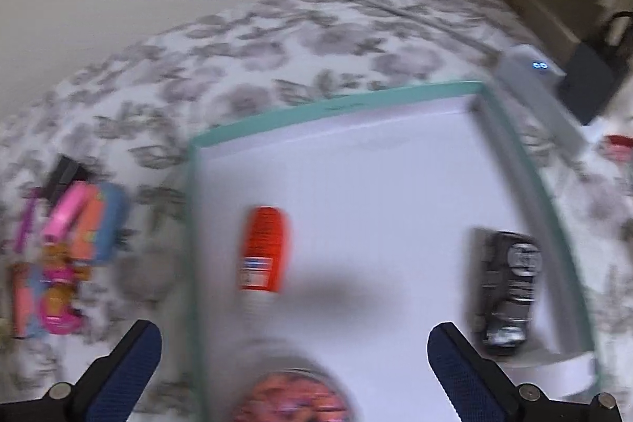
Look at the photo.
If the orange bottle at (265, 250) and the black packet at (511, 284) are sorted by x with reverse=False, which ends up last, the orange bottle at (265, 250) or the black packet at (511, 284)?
The black packet.

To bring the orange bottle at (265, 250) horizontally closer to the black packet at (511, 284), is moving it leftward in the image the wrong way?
Yes.

